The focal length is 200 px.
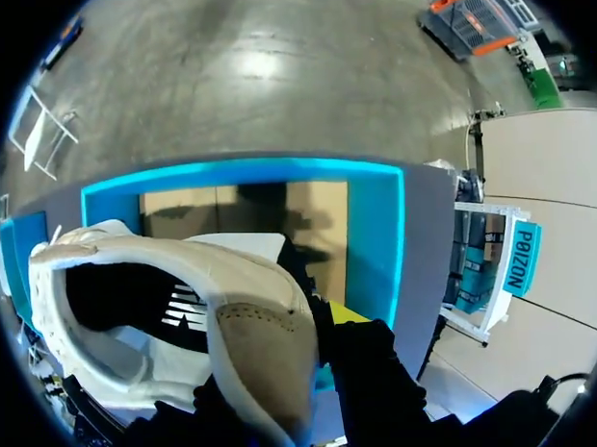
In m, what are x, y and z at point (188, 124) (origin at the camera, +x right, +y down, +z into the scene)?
(-0.633, -0.561, 0.930)

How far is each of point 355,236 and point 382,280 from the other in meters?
0.09

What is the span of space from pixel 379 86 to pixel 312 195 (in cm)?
138.7

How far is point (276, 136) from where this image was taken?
1.05 metres

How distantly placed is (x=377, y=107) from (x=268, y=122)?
0.76m

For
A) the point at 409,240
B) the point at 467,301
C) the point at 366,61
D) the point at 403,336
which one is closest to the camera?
the point at 409,240

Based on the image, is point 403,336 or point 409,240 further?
point 403,336

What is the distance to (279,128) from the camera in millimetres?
1047

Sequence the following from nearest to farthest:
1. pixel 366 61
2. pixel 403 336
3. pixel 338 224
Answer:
pixel 338 224 < pixel 403 336 < pixel 366 61

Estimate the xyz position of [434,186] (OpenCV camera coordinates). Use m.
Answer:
(0.312, -0.089, 0.386)

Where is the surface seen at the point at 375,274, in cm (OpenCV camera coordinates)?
(10.5, 7.0, 25.8)

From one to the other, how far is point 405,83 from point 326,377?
6.144ft

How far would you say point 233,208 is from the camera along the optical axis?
0.30 m

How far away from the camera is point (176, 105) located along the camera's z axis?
89.2 centimetres

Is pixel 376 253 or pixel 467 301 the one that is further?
pixel 467 301

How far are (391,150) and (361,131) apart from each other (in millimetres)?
253

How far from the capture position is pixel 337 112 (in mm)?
1103

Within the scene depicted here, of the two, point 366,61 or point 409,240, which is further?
point 366,61

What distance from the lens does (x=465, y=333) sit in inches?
42.82

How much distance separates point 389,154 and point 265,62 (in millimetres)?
1024

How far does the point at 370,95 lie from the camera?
1.14 m

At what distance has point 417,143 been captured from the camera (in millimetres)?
1254

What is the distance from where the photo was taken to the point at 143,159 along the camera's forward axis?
0.89 metres
